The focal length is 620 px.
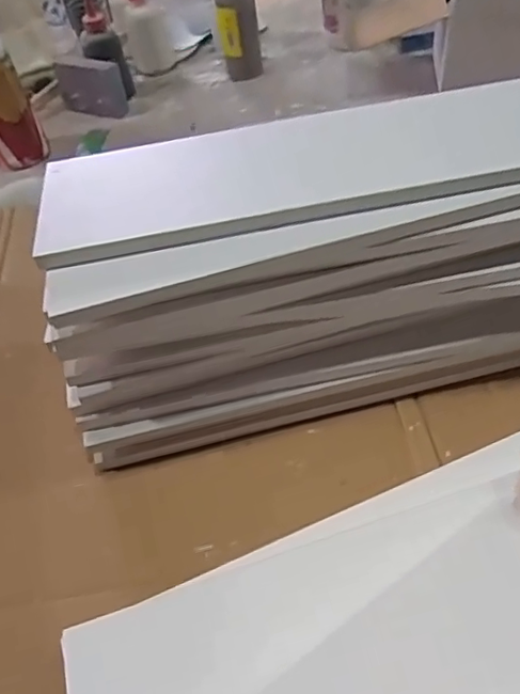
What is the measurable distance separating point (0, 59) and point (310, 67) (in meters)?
0.448

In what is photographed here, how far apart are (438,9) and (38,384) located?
72.2cm

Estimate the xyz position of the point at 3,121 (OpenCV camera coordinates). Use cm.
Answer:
(-32.7, -28.9, 81.6)

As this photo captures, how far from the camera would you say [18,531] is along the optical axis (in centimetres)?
46.1

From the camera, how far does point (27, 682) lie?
1.265 feet

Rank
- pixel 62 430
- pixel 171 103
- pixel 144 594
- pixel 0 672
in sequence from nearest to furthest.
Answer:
pixel 0 672, pixel 144 594, pixel 62 430, pixel 171 103

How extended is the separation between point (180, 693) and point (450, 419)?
28.3cm

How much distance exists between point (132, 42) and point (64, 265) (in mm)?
753

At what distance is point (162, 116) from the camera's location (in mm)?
929

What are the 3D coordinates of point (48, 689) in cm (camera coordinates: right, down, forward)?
(-13.2, 21.5, 38.6)

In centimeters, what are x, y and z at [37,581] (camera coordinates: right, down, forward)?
(-15.3, 16.2, 42.8)

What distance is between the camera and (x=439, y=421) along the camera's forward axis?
0.497 metres

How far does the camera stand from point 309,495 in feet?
1.527

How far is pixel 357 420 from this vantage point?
50.4cm

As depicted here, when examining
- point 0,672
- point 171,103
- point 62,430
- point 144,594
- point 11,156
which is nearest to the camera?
point 0,672

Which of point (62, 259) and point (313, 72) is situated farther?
point (313, 72)

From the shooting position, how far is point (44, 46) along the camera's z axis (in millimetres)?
1051

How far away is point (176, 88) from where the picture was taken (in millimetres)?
995

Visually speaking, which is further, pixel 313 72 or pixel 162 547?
pixel 313 72

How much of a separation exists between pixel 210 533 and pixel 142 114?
0.704 metres

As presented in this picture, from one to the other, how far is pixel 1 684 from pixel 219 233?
0.339m

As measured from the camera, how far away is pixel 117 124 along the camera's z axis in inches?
36.58

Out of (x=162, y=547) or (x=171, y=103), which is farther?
(x=171, y=103)
